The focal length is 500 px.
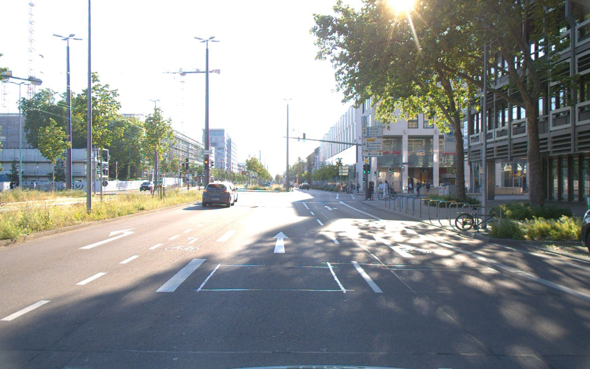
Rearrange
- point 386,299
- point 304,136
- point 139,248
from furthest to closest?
point 304,136, point 139,248, point 386,299

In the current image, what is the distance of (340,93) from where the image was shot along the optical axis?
25681 millimetres

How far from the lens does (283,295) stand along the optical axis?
7061mm

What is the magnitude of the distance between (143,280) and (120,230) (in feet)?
26.0

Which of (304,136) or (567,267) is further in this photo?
(304,136)

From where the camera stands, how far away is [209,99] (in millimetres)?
47676

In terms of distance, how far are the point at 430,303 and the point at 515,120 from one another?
99.3 feet

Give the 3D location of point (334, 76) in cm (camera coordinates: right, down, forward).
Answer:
(172, -506, 2500)

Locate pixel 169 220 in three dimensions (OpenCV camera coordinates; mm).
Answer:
(-5212, 1470, 19827)

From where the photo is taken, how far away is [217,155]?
158 feet

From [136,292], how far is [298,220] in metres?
14.1

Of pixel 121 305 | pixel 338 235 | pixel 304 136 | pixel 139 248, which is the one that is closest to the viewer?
pixel 121 305

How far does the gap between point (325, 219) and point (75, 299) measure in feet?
52.3

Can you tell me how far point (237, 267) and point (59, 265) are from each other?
320 cm

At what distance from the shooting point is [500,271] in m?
9.49

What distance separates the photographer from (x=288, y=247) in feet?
39.1

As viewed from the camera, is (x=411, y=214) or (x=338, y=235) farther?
(x=411, y=214)

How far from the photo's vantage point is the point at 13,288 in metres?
7.14

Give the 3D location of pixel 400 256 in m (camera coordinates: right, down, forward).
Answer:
(2.26, 1.61, 11.09)

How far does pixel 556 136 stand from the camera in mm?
29448

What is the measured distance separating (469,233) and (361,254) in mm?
7724

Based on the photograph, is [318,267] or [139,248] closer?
[318,267]

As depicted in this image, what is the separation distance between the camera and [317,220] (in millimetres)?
21094
